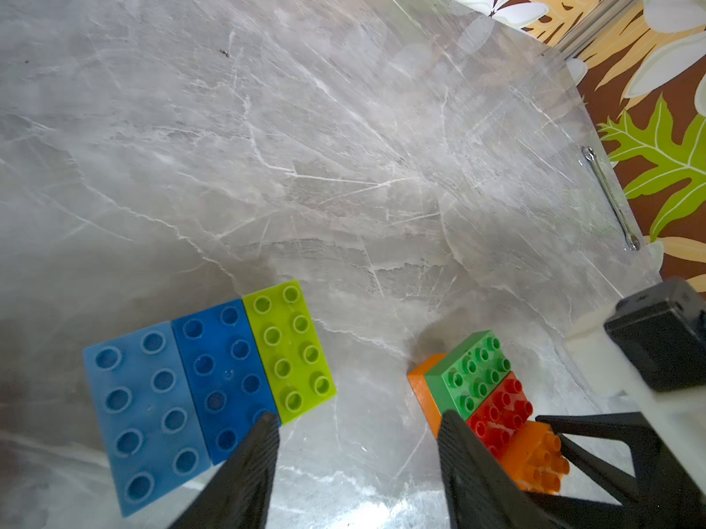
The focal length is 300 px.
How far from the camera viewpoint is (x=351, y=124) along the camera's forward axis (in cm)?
27.7

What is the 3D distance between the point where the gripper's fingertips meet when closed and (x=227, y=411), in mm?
73

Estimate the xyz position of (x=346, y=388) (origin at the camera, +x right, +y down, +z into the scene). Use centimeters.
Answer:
(-0.4, 8.0, 20.5)

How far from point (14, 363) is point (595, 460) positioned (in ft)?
1.084

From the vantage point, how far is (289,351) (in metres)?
0.158

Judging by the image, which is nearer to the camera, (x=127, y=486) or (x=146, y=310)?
(x=127, y=486)

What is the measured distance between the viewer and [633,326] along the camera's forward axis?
0.114 metres

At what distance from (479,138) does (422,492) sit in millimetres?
353

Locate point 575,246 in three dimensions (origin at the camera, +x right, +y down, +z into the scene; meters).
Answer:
(0.301, -0.023, 0.395)

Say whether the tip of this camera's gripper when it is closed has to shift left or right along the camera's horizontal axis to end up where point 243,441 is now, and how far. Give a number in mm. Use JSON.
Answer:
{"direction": "left", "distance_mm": 31}

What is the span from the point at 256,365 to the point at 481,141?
35.7 cm

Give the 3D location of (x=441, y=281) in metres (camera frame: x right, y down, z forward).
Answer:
(0.081, 0.015, 0.271)

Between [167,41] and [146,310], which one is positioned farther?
[167,41]

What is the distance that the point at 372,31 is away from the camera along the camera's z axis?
33.3cm

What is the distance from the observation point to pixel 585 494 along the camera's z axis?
274 millimetres

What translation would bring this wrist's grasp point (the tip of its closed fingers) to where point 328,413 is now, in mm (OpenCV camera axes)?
(-17, 41, 99)

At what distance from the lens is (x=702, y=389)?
105mm

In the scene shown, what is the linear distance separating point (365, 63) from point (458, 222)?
0.608 ft

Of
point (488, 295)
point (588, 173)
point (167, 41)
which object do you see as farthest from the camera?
point (588, 173)

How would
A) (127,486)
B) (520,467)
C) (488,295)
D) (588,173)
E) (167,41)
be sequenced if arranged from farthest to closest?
(588,173) → (488,295) → (167,41) → (520,467) → (127,486)

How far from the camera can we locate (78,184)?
171mm

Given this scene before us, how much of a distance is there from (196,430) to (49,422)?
0.073m

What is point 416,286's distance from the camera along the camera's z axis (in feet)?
0.840

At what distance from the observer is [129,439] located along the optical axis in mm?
119

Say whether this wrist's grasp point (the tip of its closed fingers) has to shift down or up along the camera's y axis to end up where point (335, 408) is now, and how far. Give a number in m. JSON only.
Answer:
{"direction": "down", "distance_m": 0.040}

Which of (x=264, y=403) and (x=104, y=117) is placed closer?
(x=264, y=403)

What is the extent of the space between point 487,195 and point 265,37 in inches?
10.66
